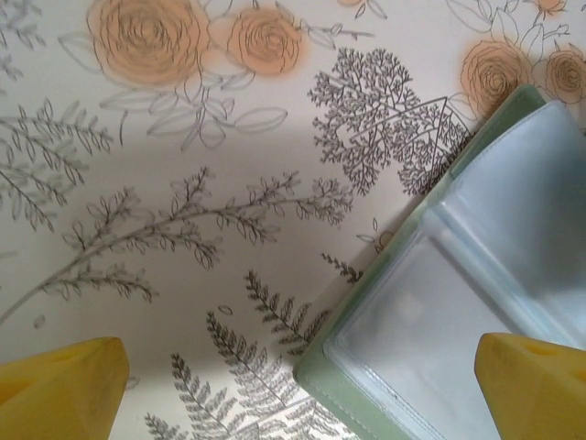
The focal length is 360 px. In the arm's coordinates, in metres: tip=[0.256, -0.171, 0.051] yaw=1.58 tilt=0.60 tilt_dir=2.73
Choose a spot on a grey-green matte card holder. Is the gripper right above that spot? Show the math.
Grey-green matte card holder: pixel (487, 257)
Going straight down, the gripper lands at: (274, 324)
Gap right in the image ≈ 0.092 m
Gap up in the image ≈ 0.023 m
Image right, in the arm's axes = (cos(yaw), sin(yaw)) = (cos(1.58), sin(1.58)) = (-0.009, 1.000)
Image up, in the arm's axes = (-sin(yaw), cos(yaw)) = (-1.000, -0.009)
Move = gap right × image right + gap up × image up = 0.092 × (-0.009, 1.000) + 0.023 × (-1.000, -0.009) = (-0.024, 0.092) m
Target = tip + move = (0.256, -0.171) + (-0.024, 0.092) = (0.232, -0.079) m
Distance to move = √((-0.024)² + 0.092²) = 0.095 m
Lined up (within 0.02 m)? 0.095 ≥ 0.02, so no
